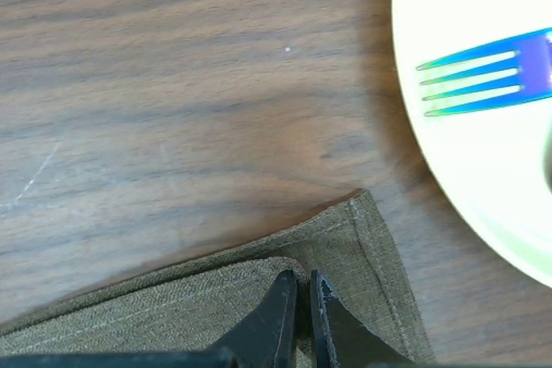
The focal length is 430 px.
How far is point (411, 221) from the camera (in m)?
0.166
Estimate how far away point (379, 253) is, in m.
0.165
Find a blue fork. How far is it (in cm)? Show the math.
Location: (550, 59)
Opposite edges: (527, 33), (542, 98)
Apparent size = √((542 − 527)² + (98 − 33)²) = 67 px
Real size ≈ 2.4 cm
Depth = focal length × real size ÷ apparent size = 430 × 2.4 ÷ 67 = 15.4 cm
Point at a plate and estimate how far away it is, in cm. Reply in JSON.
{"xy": [489, 158], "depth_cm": 15.5}
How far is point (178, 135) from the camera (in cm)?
15.6
